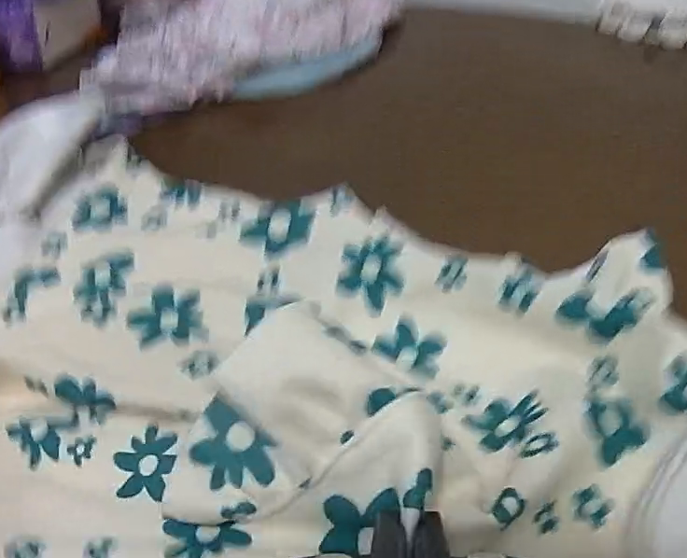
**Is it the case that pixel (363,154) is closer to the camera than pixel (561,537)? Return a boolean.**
false

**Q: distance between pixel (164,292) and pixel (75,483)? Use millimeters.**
104

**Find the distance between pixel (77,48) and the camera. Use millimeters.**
675

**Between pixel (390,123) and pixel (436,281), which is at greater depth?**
pixel (390,123)

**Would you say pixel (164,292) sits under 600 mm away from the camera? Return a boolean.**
true

